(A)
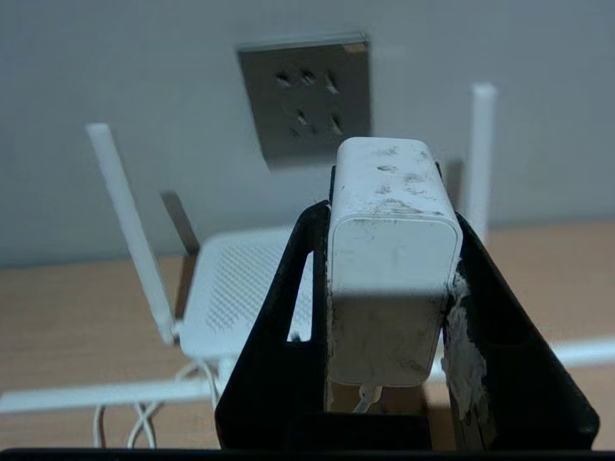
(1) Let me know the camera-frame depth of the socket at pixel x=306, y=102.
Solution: 28.3 cm
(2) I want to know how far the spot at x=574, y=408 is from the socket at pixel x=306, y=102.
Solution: 25.1 cm
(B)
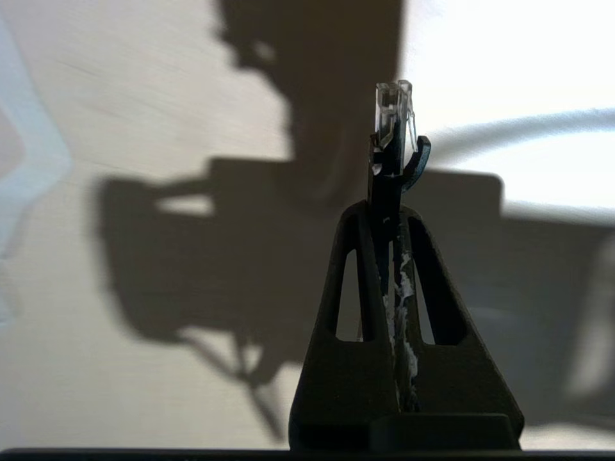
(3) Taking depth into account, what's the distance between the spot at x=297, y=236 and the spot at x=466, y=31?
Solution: 11.0 cm
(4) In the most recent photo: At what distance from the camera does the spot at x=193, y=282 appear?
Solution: 23.0 cm
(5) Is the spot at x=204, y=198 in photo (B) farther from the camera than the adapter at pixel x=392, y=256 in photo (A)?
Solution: yes
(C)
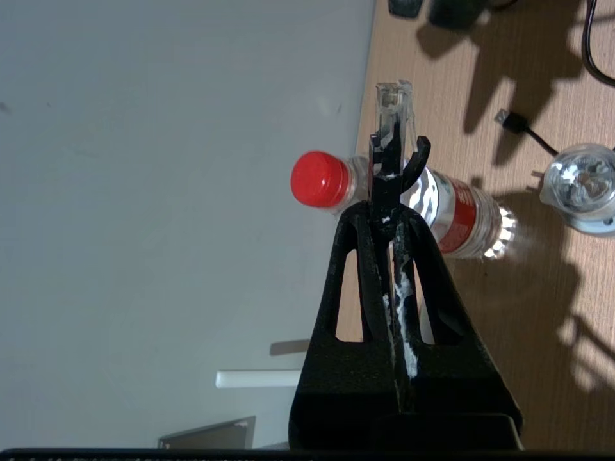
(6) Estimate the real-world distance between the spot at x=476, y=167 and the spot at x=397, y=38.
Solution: 21.4 cm
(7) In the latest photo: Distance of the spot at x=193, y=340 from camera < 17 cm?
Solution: no
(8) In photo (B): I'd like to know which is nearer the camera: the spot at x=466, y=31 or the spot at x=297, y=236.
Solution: the spot at x=466, y=31
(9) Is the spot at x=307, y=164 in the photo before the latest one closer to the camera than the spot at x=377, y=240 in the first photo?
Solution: no
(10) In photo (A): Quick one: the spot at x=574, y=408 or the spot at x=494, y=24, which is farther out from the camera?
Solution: the spot at x=494, y=24
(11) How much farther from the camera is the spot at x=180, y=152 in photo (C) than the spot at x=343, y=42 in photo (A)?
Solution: 10.5 cm
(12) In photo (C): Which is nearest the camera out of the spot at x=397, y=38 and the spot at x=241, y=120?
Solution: the spot at x=241, y=120
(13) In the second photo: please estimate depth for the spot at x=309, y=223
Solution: 19.4 cm
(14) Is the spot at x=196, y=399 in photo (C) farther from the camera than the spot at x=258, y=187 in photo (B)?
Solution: yes
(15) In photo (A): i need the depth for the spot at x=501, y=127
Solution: 30.4 cm
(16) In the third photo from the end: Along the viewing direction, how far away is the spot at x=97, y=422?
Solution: 30.8 cm
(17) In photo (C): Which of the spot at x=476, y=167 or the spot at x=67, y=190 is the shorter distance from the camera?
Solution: the spot at x=67, y=190
